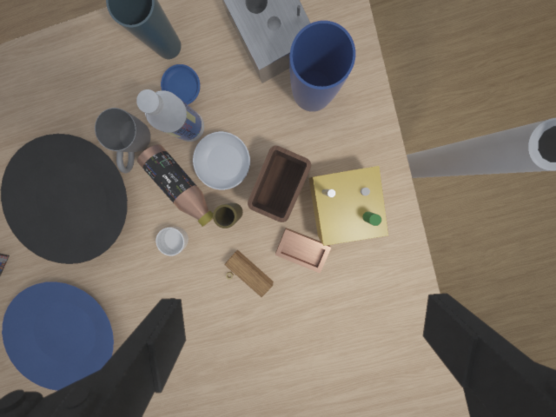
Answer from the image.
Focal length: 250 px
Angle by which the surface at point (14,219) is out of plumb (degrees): 71 deg
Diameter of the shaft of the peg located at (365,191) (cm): 1.3 cm
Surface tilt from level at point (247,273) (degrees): 0 deg
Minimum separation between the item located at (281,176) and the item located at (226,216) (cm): 2.3 cm
